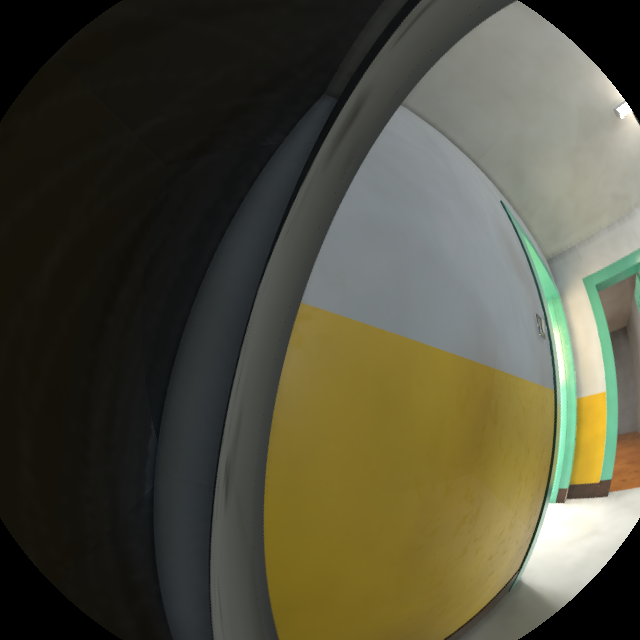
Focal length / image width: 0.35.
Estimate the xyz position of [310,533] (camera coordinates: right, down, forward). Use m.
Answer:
(-0.009, 0.198, 0.144)

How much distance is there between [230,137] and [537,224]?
2610mm

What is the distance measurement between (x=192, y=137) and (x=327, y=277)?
0.189 meters

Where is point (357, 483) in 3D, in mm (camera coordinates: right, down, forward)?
(36, 158, 178)

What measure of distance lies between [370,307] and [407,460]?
0.179m

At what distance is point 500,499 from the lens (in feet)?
0.839

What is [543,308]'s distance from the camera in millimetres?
695

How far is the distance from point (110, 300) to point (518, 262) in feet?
3.744

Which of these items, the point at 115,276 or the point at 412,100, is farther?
the point at 412,100

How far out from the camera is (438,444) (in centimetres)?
22.8

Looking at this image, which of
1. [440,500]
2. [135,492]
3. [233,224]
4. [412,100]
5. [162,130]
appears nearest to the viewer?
[162,130]

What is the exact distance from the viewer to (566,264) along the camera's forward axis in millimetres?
1387

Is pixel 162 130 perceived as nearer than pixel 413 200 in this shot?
Yes

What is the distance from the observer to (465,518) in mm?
211

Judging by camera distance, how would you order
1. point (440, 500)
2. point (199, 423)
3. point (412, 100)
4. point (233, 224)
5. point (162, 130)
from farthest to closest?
point (412, 100) → point (233, 224) → point (199, 423) → point (440, 500) → point (162, 130)

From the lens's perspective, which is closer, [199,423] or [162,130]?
[162,130]

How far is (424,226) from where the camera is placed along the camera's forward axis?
14.16 inches

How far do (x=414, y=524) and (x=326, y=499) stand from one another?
143mm

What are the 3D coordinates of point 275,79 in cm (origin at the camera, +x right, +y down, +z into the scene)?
(-6.3, -34.3, 18.7)

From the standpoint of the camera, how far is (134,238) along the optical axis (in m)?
0.112

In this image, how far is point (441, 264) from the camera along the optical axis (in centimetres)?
34.1

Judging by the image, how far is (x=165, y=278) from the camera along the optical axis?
193mm

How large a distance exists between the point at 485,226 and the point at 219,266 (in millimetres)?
787
